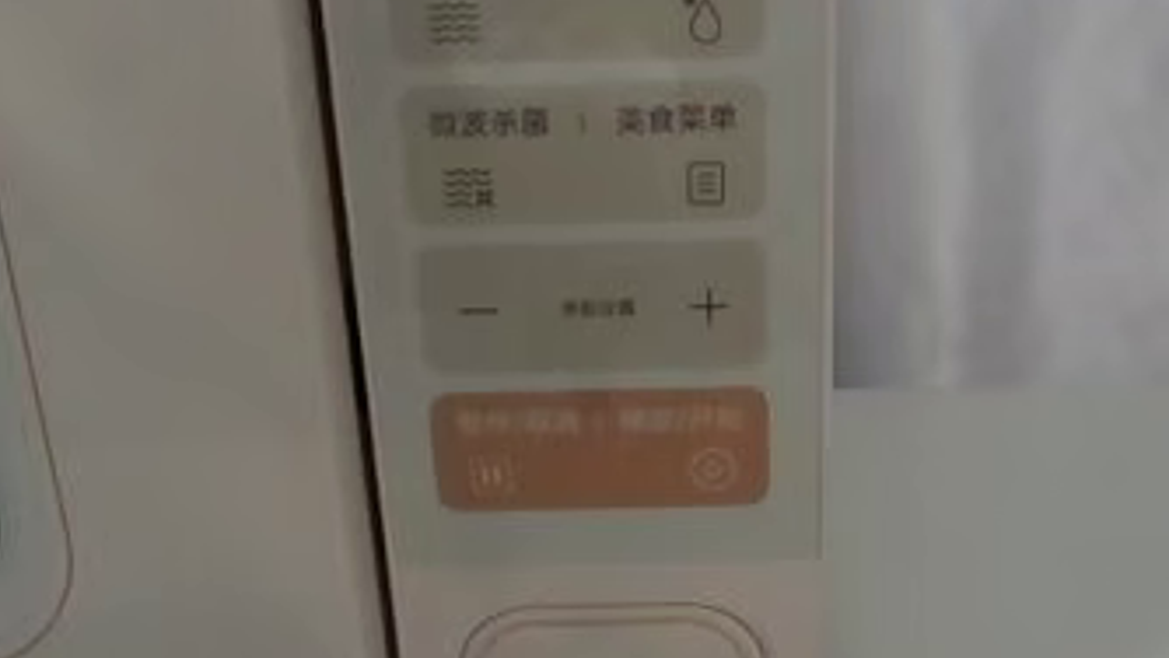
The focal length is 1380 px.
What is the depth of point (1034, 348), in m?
0.57
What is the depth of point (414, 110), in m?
0.22
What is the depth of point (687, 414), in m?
0.24
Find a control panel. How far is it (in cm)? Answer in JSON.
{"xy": [600, 155], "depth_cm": 22.5}
